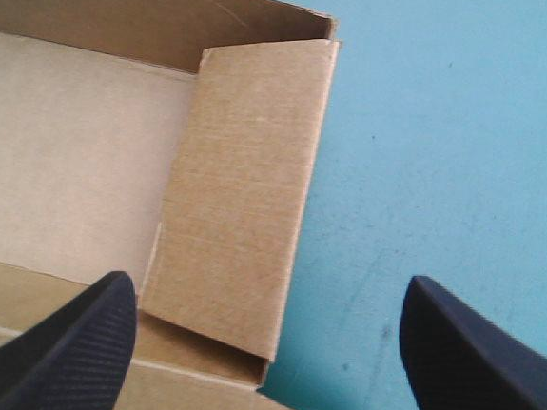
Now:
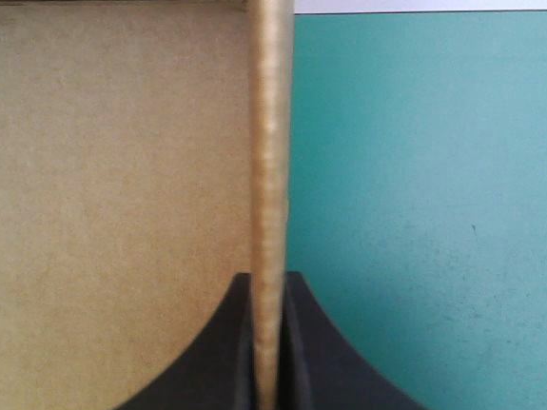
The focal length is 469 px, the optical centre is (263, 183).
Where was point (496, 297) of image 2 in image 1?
[387, 208]
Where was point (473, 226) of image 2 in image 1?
[373, 138]
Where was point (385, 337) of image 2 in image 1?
hidden
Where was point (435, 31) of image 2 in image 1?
out of view
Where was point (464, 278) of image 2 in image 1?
[360, 189]
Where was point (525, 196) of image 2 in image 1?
[424, 111]
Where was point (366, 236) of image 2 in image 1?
hidden
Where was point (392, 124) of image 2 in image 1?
hidden
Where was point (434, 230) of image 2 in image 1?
[335, 139]
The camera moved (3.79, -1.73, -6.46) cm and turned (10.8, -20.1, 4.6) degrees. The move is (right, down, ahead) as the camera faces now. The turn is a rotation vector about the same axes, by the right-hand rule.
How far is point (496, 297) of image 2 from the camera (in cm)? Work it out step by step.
Same point in image 1: (387, 208)
Lens distortion: small
With the camera's turn undone = (387, 208) rotated by (-10.8, 20.1, -4.6) degrees = (604, 293)
Parallax in x = 604 − 496 = 108 px
Pixels from centre = 604 − 263 = 341 px
Depth = (focal length × move right − pixels from centre × move ahead) / parallax = (469 × 3.79 − 341 × (-6.46)) / 108 = (1777.51 − (-2202.86)) / 108 = 3980.37 / 108 = 36.9 cm
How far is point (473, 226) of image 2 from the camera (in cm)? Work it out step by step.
Same point in image 1: (373, 138)
Lens distortion: small
With the camera's turn undone = (373, 138) rotated by (-10.8, 20.1, -4.6) degrees = (570, 210)
Parallax in x = 570 − 473 = 97 px
Pixels from centre = 570 − 263 = 307 px
Depth = (focal length × move right − pixels from centre × move ahead) / parallax = (469 × 3.79 − 307 × (-6.46)) / 97 = (1777.51 − (-1983.22)) / 97 = 3760.73 / 97 = 38.8 cm
